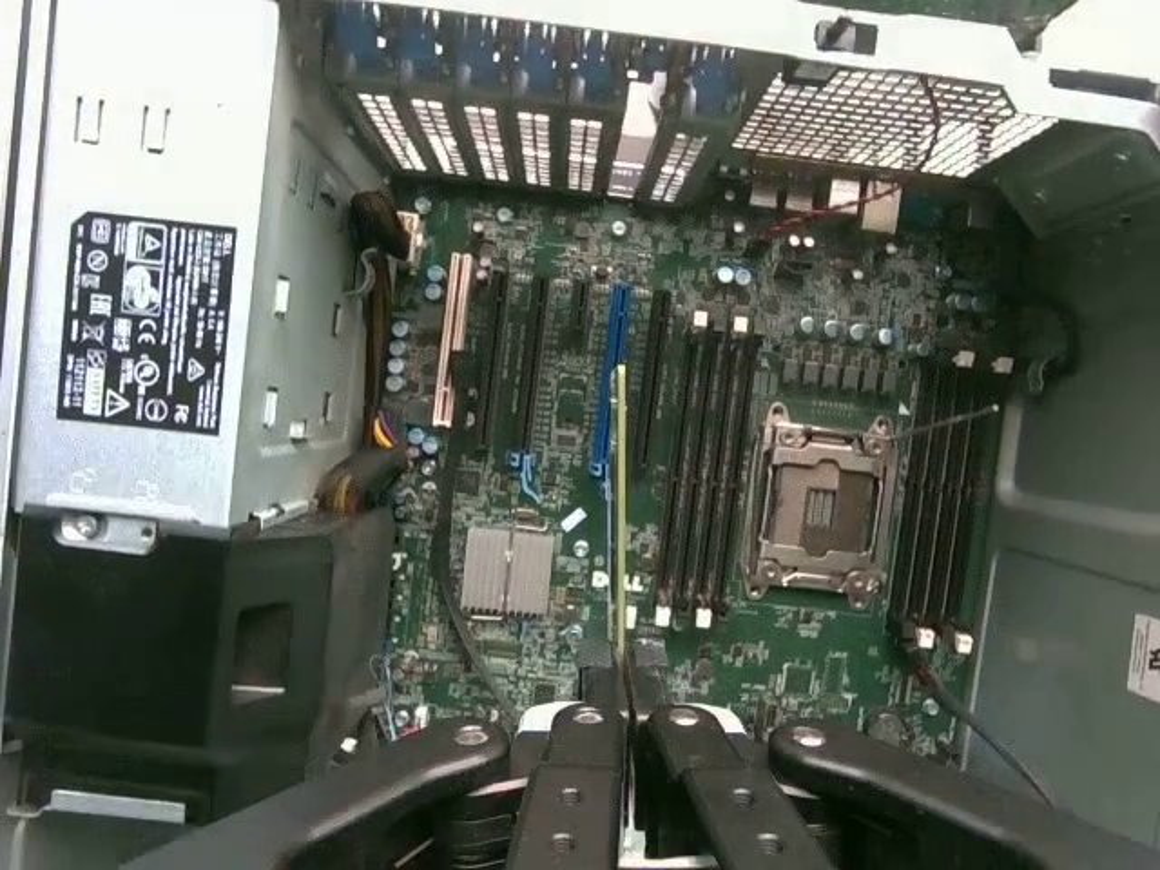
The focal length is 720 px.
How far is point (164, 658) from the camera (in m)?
0.220
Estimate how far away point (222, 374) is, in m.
0.219
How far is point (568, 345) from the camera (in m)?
0.365
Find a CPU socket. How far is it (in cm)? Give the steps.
Position in the image: (820, 481)
Endpoints: (811, 588), (827, 428)
Span in the image = sqrt((827 - 811)^2 + (588 - 428)^2) = 161 px
Real span ≈ 8.3 cm
Depth = focal length * real span / span in the image = 720 * 8.3 / 161 = 37.1 cm
